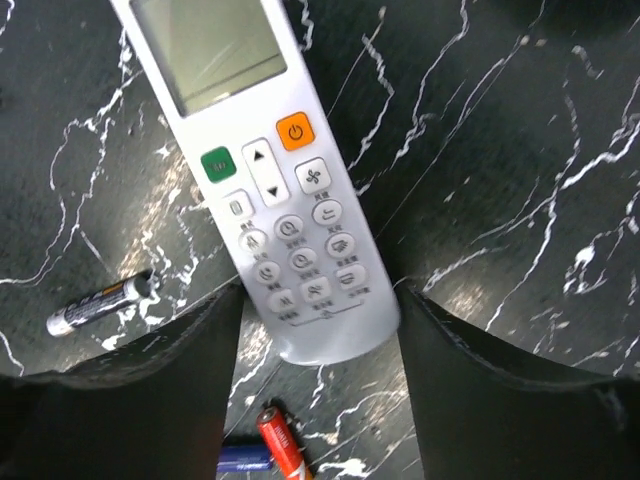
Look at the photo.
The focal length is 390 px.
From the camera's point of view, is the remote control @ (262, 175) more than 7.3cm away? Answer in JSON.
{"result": true}

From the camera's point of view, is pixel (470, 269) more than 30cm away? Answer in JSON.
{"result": false}

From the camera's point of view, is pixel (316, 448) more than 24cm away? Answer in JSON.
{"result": false}

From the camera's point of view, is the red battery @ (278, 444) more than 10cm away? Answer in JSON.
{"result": true}

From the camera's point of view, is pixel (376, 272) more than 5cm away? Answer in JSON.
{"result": true}

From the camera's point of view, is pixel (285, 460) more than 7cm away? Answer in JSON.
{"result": true}

